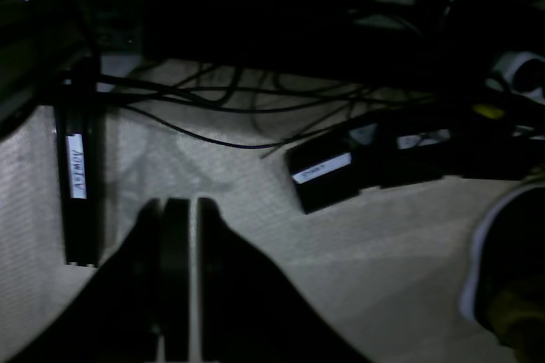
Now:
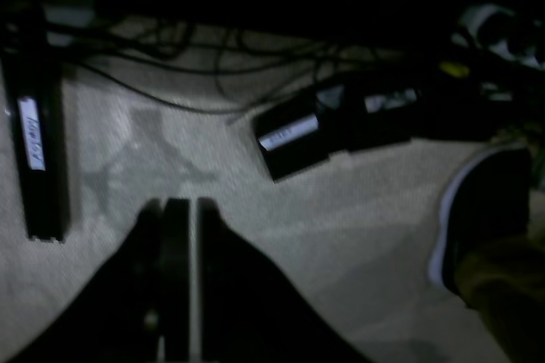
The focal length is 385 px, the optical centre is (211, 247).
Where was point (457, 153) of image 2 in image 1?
[490, 189]
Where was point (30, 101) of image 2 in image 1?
[77, 135]
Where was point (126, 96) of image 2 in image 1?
[165, 131]
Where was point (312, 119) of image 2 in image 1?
[345, 155]
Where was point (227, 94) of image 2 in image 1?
[262, 130]
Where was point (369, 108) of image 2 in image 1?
[402, 145]
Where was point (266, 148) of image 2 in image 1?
[298, 181]
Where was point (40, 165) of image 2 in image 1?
[81, 194]
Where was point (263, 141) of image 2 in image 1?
[295, 175]
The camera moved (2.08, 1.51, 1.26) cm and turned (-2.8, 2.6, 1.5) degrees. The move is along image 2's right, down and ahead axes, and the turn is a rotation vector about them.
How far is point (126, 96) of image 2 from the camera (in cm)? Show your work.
Match in image 1: (165, 131)
Lens distortion: small
Corrected for the turn = (165, 131) rotated by (2.8, -2.6, -1.5) degrees = (143, 111)
Parallax in x = 143 - 126 = 17 px
Pixels from centre = 143 - 211 = -68 px
Depth = (focal length * move right - pixels from centre * move ahead) / parallax = (385 * 2.08 - (-68) * 1.26) / 17 = (800.8 - (-85.68)) / 17 = 886.48 / 17 = 52.1 cm
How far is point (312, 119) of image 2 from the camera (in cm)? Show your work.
Match in image 1: (345, 155)
Lens distortion: small
Corrected for the turn = (345, 155) rotated by (2.8, -2.6, -1.5) degrees = (325, 133)
Parallax in y = 133 - 119 = 14 px
Pixels from centre = 133 - 247 = -114 px
Depth = (focal length * move down - pixels from centre * move ahead) / parallax = (385 * 1.51 - (-114) * 1.26) / 14 = (581.35 - (-143.64)) / 14 = 724.99 / 14 = 51.8 cm
